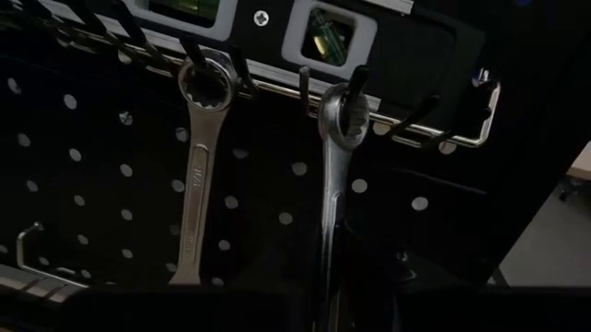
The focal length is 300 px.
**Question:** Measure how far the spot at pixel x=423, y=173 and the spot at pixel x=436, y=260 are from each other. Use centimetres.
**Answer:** 5.5 centimeters

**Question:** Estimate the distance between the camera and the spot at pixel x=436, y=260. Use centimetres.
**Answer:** 17.1 centimeters

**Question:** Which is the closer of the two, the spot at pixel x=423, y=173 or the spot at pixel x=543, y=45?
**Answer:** The spot at pixel x=543, y=45

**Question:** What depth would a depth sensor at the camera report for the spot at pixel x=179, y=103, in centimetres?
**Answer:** 16.4 centimeters

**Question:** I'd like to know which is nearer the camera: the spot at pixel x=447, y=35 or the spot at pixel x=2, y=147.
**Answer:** The spot at pixel x=447, y=35

